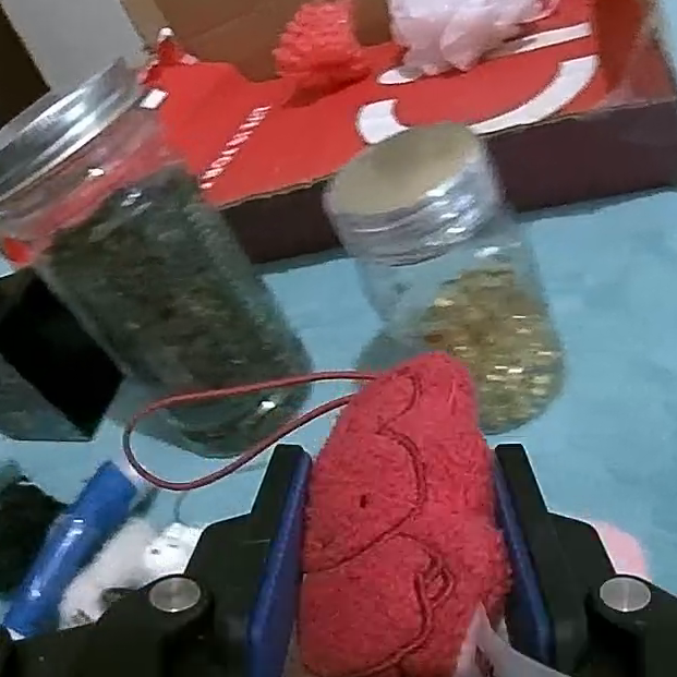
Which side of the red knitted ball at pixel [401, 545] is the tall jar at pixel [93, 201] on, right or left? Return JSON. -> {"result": "left"}
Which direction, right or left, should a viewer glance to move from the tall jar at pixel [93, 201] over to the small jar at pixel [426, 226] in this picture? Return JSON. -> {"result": "right"}
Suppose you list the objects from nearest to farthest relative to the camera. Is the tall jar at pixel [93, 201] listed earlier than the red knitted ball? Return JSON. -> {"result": "no"}
